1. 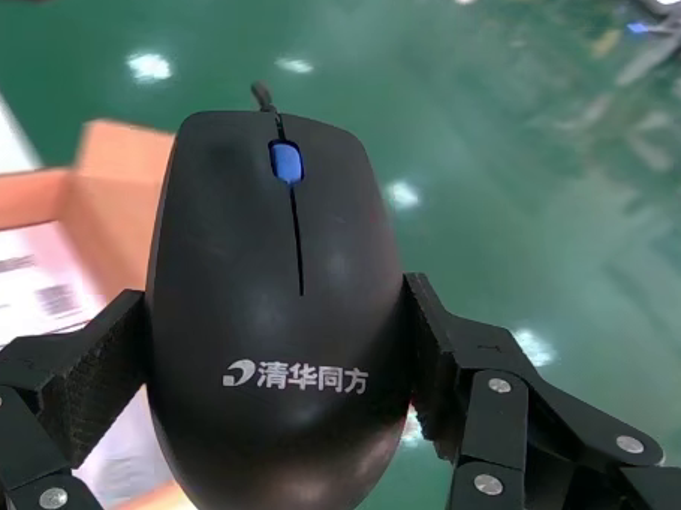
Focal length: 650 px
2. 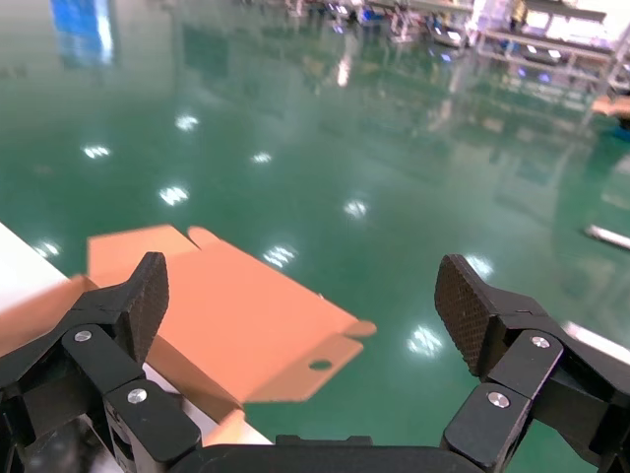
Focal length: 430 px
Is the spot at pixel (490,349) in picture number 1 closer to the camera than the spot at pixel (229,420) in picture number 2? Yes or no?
Yes
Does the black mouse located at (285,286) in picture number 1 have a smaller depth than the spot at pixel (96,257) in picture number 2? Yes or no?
Yes
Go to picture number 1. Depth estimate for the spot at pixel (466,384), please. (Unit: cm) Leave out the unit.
12
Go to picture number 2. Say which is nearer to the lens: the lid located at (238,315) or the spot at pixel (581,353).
spot at pixel (581,353)
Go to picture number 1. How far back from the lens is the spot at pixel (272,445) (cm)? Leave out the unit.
12
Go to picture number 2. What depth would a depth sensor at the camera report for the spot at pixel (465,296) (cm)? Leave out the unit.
13
